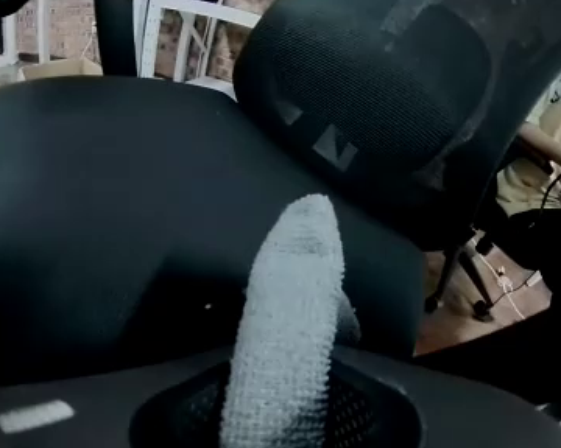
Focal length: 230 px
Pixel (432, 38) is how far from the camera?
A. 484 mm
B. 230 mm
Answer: B. 230 mm
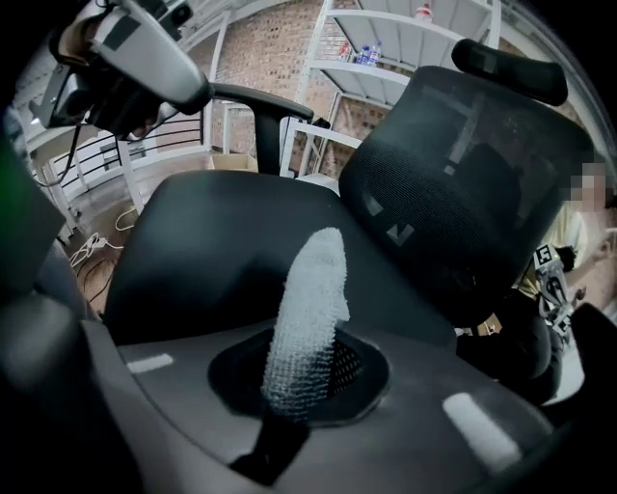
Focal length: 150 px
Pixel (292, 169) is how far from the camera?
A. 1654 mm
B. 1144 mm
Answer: A. 1654 mm
